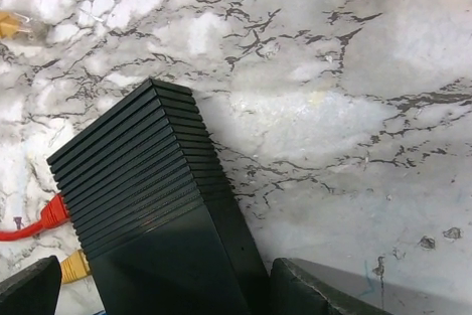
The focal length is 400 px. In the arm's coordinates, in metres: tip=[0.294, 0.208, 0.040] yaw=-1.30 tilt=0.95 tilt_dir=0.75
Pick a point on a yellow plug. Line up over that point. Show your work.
Yellow plug: at (73, 266)
Going straight down, the gripper lands at: (163, 267)
Offset right in the image: about -0.061 m
Offset up in the image: about -0.007 m
Image right, in the arm's axes = (cos(yaw), sin(yaw)) = (cos(-1.30), sin(-1.30)) = (0.267, -0.964)
Image up, in the arm's axes = (-sin(yaw), cos(yaw)) = (0.964, 0.267)
Move = offset right * image right + offset up * image up = -0.061 * (0.267, -0.964) + (-0.007) * (0.964, 0.267) = (-0.023, 0.057) m
New position = tip + move = (0.294, 0.208) + (-0.023, 0.057) = (0.271, 0.265) m
Distance to move = sqrt((-0.023)^2 + 0.057^2) = 0.061 m
Lined up already (within 0.02 m)? 0.061 >= 0.02, so no
